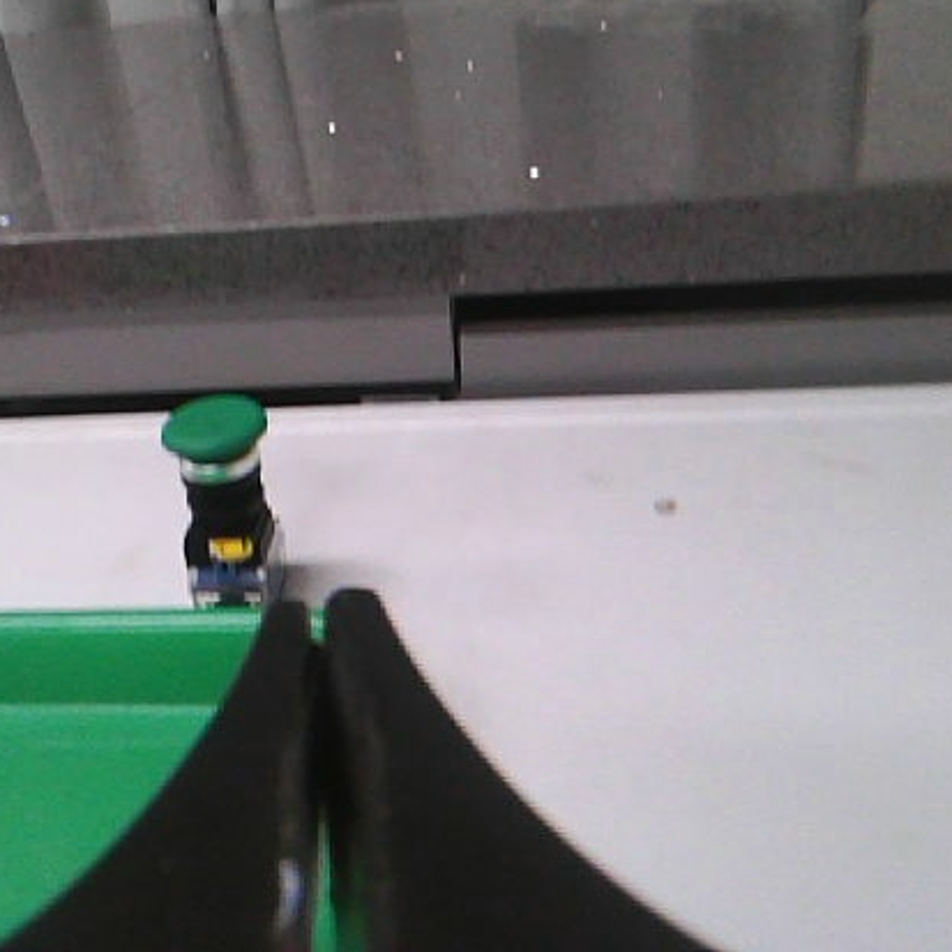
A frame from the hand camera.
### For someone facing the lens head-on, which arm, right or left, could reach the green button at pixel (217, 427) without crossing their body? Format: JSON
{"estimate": "right"}

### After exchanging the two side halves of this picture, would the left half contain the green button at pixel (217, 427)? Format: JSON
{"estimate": "no"}

